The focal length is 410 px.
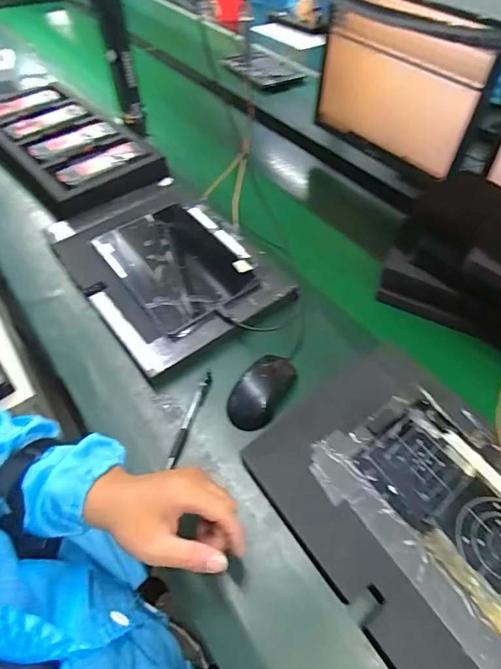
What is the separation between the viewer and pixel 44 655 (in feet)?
0.936

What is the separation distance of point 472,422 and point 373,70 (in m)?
0.642

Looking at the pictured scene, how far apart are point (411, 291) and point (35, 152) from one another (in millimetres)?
736

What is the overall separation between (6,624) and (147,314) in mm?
385

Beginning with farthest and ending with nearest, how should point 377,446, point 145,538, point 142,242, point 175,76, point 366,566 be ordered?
point 175,76, point 142,242, point 377,446, point 366,566, point 145,538

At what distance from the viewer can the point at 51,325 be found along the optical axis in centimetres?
63.8

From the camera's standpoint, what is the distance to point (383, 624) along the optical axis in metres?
0.398

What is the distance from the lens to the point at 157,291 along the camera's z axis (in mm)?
616

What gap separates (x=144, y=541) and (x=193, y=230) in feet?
1.577

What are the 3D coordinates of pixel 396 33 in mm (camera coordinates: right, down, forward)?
(257, -528, 667)

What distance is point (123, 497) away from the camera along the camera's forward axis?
38.5cm

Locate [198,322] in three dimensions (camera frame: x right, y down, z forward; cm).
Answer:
(-7.2, -1.8, 58.3)

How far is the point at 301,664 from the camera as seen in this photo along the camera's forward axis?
15.77 inches

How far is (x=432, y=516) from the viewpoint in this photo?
436 millimetres

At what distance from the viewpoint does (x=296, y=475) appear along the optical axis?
47.0cm

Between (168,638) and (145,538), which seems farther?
(168,638)

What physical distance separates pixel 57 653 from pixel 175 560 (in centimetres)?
9.4

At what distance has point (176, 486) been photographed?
382mm

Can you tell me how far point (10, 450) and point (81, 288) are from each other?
0.296m

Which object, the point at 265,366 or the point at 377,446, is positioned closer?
the point at 377,446

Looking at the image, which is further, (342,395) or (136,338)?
(136,338)

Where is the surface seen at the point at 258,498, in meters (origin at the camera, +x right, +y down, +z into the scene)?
(0.010, 0.183, 0.474)

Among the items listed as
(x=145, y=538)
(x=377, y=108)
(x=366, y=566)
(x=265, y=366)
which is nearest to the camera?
(x=145, y=538)
